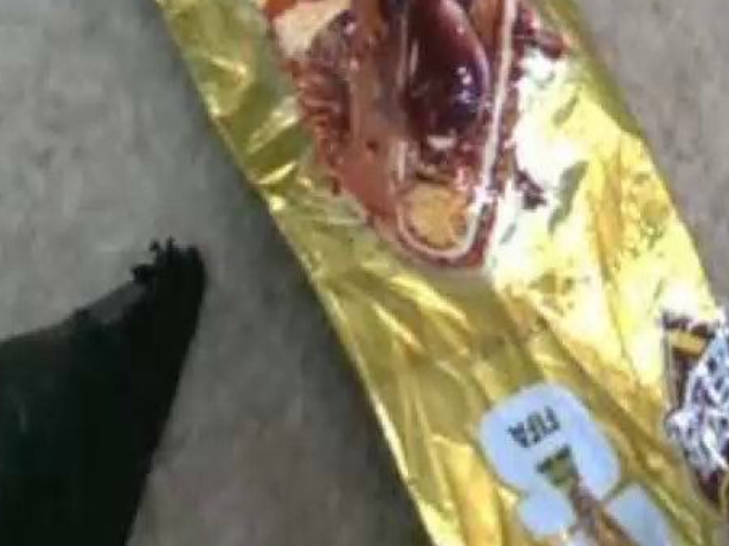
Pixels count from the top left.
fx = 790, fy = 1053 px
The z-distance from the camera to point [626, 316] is 11 centimeters.
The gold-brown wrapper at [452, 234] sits 12 centimeters from the camera.
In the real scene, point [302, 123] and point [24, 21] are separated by 4 centimeters, point to point.
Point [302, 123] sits 13 centimeters from the camera.
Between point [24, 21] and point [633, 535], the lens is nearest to point [633, 535].
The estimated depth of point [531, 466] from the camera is 11 centimeters.
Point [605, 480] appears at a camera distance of 11 centimeters.
